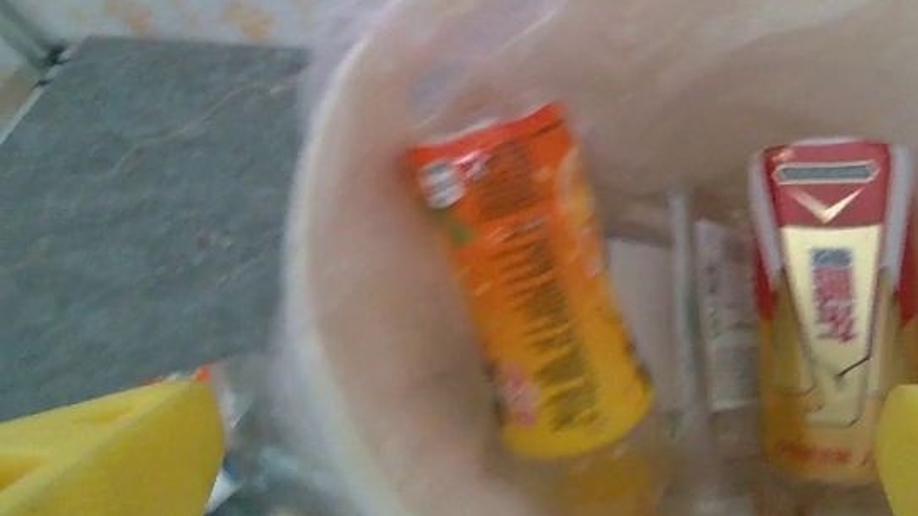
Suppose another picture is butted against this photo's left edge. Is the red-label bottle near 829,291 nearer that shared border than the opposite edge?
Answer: No.
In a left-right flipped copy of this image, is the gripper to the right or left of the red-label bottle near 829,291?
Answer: Right.
